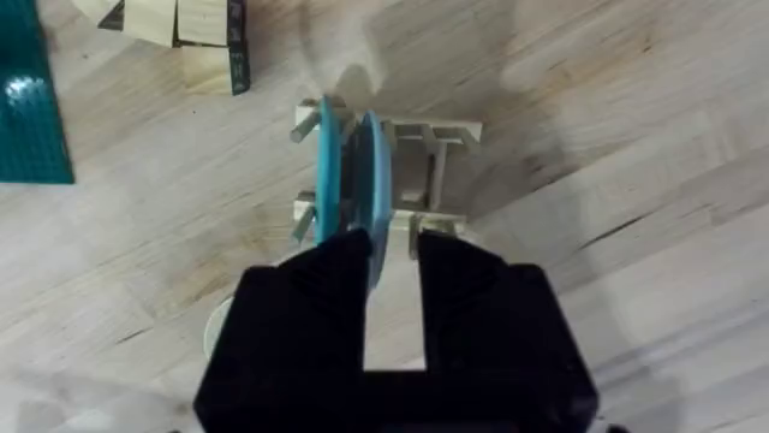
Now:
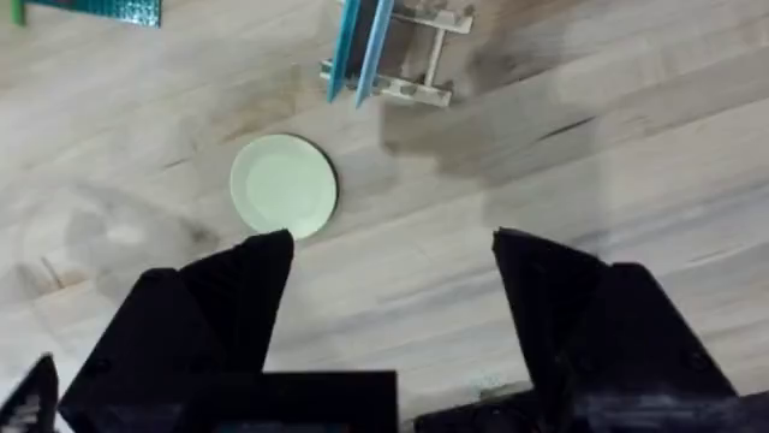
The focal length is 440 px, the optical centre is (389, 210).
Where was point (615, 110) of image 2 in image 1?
[674, 201]
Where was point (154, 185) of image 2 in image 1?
[112, 363]
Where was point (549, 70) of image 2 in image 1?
[586, 166]
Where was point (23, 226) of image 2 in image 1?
out of view
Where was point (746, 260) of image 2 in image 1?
out of view
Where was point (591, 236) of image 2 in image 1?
[657, 343]
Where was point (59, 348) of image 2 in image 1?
out of view
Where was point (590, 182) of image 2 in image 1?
[650, 286]
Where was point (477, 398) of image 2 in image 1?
out of view
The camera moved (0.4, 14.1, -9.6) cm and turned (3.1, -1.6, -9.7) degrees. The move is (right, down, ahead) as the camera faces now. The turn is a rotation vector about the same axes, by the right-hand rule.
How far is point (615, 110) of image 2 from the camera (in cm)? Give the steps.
In image 1: (674, 201)
Lens distortion: small
With the camera's turn undone = (674, 201) rotated by (-3.1, 1.6, 9.7) degrees = (688, 275)
Parallax in y = 275 − 110 = 165 px
Pixels from centre = 275 − 210 = 65 px
Depth = (focal length × move down − pixels from centre × move ahead) ÷ parallax = (440 × 14.1 − 65 × (-9.6)) ÷ 165 = (6204 − (-624)) ÷ 165 = 6828 ÷ 165 = 41.4 cm
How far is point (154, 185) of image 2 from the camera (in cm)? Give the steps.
In image 1: (112, 363)
Lens distortion: small
With the camera's turn undone = (112, 363) rotated by (-3.1, 1.6, 9.7) degrees = (101, 339)
Parallax in y = 339 − 185 = 154 px
Pixels from centre = 339 − 210 = 129 px
Depth = (focal length × move down − pixels from centre × move ahead) ÷ parallax = (440 × 14.1 − 129 × (-9.6)) ÷ 154 = (6204 − (-1238.4)) ÷ 154 = 7442.4 ÷ 154 = 48.3 cm
